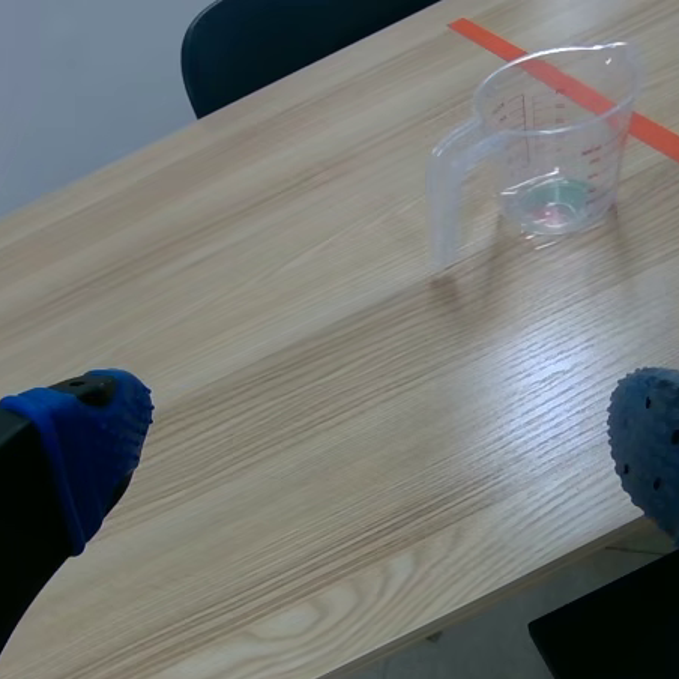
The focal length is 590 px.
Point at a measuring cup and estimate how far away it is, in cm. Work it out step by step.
Pixel: (571, 181)
Edge pixels: (426, 179), (630, 120)
Size in the image = √((630 - 426)² + (179 - 120)²) = 212 px
Physical size ≈ 11.6 cm
Distance = focal length · physical size / size in the image = 590 · 11.6 / 212 = 32.3 cm
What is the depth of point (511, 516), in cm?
28.5
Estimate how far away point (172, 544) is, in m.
0.334
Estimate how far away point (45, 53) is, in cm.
79.3
